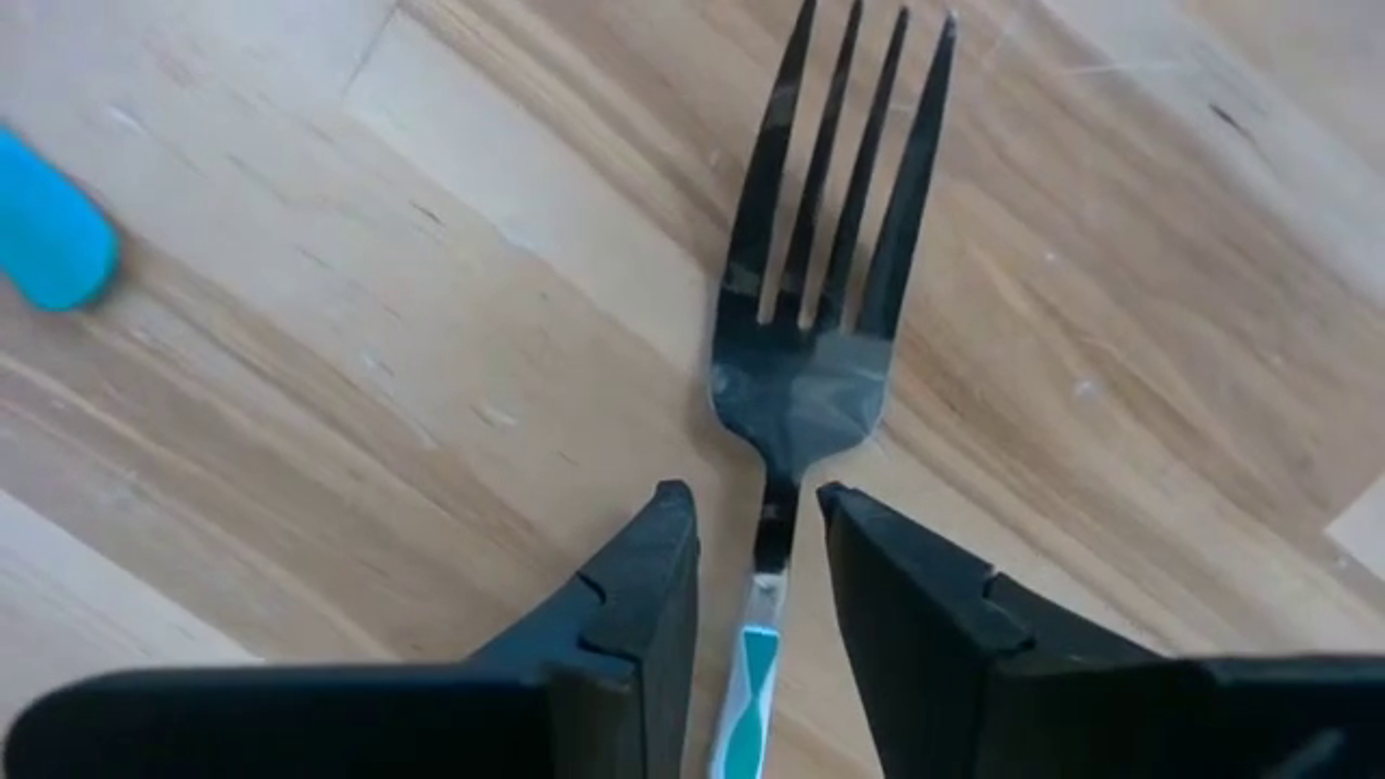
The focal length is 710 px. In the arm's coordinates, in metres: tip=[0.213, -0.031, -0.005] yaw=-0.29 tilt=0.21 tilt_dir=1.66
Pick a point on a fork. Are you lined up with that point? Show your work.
Fork: pixel (812, 325)
Where the gripper would land: (770, 509)
Error right in the image ~ 0.005 m
Error up in the image ~ 0.029 m
Image right, in the arm's axes = (cos(yaw), sin(yaw)) = (cos(-0.29), sin(-0.29)) = (0.958, -0.286)
Image up, in the arm's axes = (-sin(yaw), cos(yaw)) = (0.286, 0.958)
Move = error right * image right + error up * image up = 0.005 * (0.958, -0.286) + 0.029 * (0.286, 0.958) = (0.013, 0.026) m
Goal = tip + move = (0.213, -0.031) + (0.013, 0.026) = (0.226, -0.005) m
Distance to move = sqrt(0.013**2 + 0.026**2) = 0.029 m
Lined up (within 0.02 m)? 0.029 >= 0.02, so no
